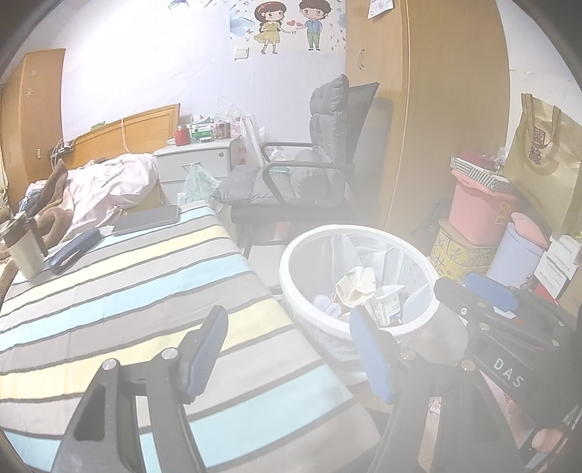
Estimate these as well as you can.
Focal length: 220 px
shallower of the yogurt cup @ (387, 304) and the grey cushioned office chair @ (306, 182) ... yogurt cup
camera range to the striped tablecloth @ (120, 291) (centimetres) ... 24.9
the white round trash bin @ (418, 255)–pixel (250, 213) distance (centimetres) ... 52.2
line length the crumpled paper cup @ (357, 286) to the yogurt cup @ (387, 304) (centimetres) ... 6.3
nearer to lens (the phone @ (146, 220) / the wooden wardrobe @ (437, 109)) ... phone
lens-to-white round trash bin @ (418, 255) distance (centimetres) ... 32.7
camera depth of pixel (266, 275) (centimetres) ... 104.6
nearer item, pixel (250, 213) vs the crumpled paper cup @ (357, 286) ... crumpled paper cup @ (357, 286)
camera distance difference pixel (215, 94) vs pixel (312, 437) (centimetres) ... 96.9
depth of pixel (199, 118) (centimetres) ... 116.1
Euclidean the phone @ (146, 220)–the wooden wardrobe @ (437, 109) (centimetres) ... 87.2
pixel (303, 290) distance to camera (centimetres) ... 36.0
